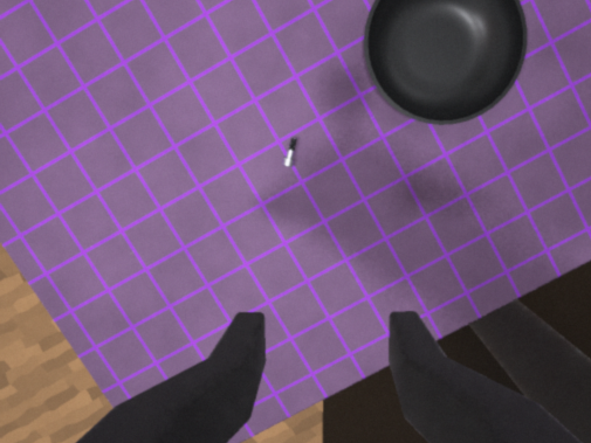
Input: Determine whether the bowl at (445, 40) is within 0.3 meters of the end-effector fingertips. True or false?
Output: True.
Input: What is the projected distance from the fingertips to the bolt at (290, 153) along the approach direction? In meters, please. Use a full sentence.
Output: Along where the gripper points, the separation between its tips and the bolt at (290, 153) is 0.193 meters.
Input: Vertically, in the gripper's view, how far is the bolt at (290, 153) from the jaws' center line? In meters, please. Use a full sentence.
Output: Aligning the fingers with the bolt at (290, 153), as seen in the wrist camera, takes a vertical move of 0.053 meters up.
Input: Forward distance along the approach axis, fingertips to the spot at pixel (126, 15)? In meters, please. Use a full sentence.
Output: The along-axis distance from the fingertips to the spot at pixel (126, 15) works out to 0.203 meters.
